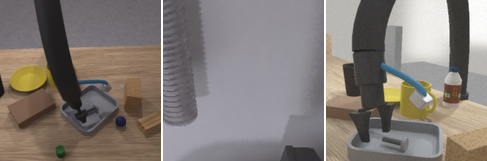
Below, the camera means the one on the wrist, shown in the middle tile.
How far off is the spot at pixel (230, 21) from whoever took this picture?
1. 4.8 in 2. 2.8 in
1. 4.8 in
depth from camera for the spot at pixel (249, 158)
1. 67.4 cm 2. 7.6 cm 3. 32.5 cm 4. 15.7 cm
4. 15.7 cm
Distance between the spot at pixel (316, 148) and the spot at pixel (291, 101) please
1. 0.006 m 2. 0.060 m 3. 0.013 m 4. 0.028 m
4. 0.028 m
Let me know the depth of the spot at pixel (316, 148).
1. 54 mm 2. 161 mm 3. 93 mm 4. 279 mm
2. 161 mm
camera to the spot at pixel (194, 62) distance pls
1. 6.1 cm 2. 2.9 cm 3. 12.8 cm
3. 12.8 cm
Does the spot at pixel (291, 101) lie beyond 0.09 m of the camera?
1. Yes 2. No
1. Yes
